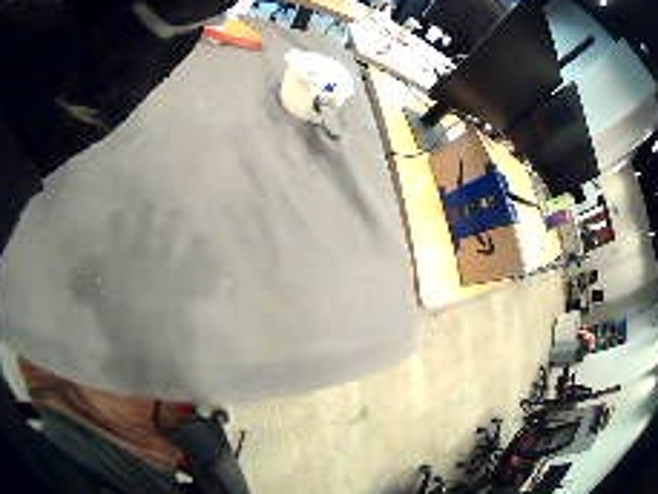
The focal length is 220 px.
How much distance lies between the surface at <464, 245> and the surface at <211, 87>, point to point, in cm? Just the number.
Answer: 63.8
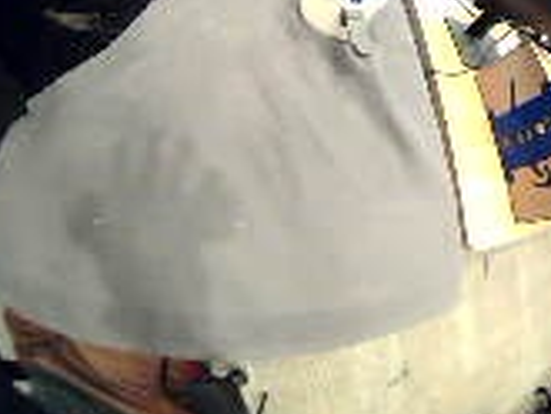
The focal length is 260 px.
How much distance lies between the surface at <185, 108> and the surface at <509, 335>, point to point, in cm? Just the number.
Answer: 203.6
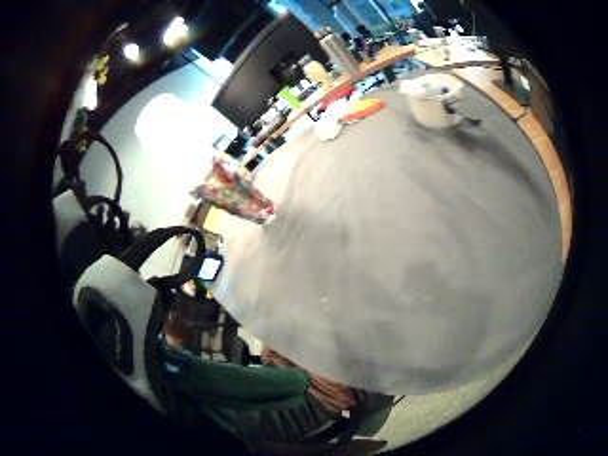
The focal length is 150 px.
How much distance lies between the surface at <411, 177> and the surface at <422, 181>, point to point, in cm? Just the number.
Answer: 2.2
